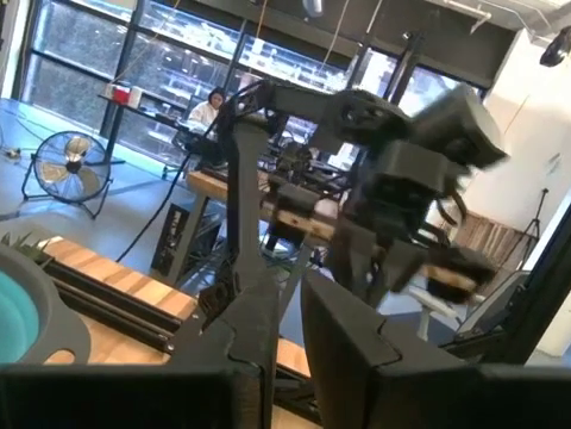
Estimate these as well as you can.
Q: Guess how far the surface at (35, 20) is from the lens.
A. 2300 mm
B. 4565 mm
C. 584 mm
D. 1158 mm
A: B
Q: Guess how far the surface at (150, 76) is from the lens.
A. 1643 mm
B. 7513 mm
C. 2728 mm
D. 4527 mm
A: D
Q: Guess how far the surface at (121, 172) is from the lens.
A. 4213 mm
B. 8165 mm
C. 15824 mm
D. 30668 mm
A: A
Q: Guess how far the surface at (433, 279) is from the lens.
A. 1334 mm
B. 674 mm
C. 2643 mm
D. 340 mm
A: D
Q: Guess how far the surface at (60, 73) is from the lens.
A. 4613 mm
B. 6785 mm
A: A
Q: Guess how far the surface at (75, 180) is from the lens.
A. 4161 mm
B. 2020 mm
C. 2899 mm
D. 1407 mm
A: C
